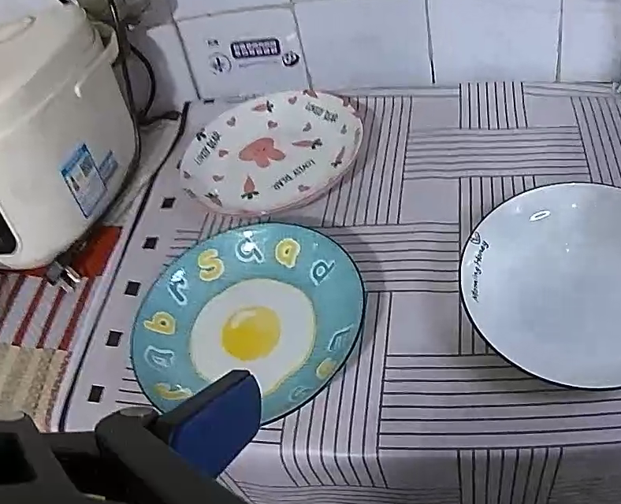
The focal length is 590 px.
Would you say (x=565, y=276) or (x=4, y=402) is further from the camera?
(x=4, y=402)

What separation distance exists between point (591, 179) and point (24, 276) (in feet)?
2.017

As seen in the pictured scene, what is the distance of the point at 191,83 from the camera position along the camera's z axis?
73.4 cm

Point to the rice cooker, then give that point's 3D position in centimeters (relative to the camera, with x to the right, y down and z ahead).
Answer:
(16,146), at (-28.2, -9.4, 49.9)

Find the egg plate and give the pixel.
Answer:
(249, 320)

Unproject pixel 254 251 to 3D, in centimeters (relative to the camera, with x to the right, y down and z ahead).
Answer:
(-5.0, 0.0, 53.0)

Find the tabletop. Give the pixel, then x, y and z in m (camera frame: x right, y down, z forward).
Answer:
[434, 461], at (0.082, 0.148, 0.388)

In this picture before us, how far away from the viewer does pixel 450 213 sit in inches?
20.74

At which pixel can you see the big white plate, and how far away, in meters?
(588, 284), 0.434 meters

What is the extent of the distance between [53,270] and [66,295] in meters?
0.029

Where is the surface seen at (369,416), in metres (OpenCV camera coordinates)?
(0.040, 0.119, 0.415)

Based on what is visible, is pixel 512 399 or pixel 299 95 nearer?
pixel 512 399

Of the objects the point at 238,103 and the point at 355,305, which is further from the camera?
the point at 238,103

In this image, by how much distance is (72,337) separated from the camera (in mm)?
541

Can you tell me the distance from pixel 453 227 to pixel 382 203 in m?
0.076

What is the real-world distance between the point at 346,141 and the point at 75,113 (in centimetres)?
28.8

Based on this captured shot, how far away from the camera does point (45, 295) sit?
58.9 centimetres

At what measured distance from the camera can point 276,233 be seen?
525mm

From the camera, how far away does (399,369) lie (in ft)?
1.422

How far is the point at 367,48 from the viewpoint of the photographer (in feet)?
2.164

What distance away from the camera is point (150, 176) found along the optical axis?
664 millimetres

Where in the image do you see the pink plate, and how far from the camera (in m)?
(274,150), 0.643 m
